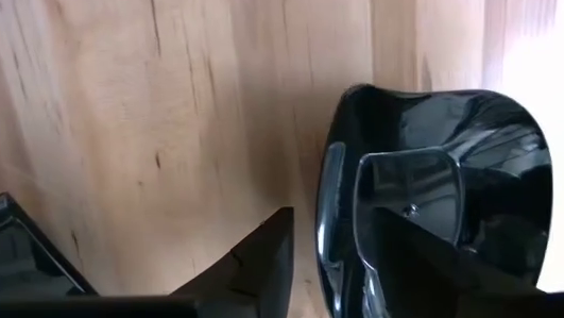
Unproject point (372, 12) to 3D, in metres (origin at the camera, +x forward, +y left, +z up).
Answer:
(0.108, -0.029, 0.047)

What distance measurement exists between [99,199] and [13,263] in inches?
0.97

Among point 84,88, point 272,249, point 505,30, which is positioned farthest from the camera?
point 505,30

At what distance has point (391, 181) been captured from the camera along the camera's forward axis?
0.097 m

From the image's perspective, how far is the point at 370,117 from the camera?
0.096 m

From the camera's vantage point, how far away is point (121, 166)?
0.334 ft

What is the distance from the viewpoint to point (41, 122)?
95mm

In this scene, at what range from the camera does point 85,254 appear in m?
0.105

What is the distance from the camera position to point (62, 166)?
0.323 feet

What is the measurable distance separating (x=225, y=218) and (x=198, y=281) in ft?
0.162

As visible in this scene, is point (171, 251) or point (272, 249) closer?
point (272, 249)

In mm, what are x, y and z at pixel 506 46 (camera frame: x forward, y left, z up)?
(120, -82, 41)

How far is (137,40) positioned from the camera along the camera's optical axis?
9.6cm

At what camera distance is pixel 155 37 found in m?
0.097

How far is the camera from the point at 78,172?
100 mm

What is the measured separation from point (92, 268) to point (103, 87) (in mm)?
53

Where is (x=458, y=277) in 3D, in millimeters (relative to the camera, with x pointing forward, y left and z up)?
(61, -32, -22)

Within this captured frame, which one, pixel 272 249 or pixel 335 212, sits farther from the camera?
pixel 335 212

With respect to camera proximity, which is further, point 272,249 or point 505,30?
point 505,30

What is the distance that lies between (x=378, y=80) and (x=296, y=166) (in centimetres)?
4.0

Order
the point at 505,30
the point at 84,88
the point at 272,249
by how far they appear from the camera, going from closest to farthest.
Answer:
1. the point at 272,249
2. the point at 84,88
3. the point at 505,30

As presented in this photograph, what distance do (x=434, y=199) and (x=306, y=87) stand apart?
51mm

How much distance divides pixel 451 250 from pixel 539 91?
96mm
